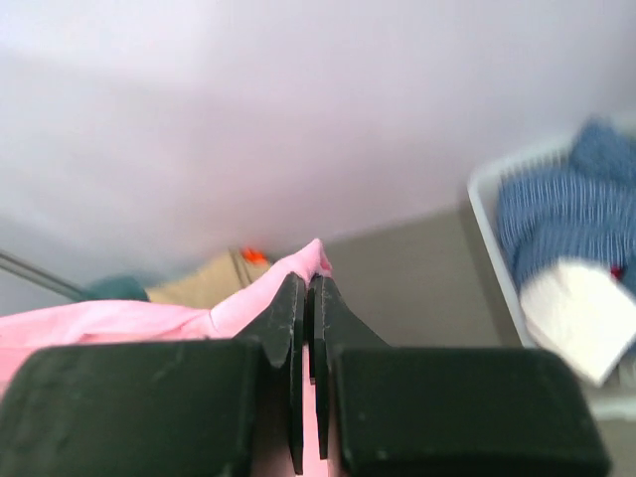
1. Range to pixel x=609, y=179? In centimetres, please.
Somewhere near 46.8 centimetres.
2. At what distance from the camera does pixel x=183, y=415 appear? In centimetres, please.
Looks like 3.1 centimetres.
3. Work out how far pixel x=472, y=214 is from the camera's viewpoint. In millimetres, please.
Roughly 670 millimetres.
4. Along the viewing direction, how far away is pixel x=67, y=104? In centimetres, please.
That's 51.1 centimetres.
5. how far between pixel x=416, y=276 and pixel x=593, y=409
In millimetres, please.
They're about 313 millimetres apart.
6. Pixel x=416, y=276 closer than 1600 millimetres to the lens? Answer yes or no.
Yes.
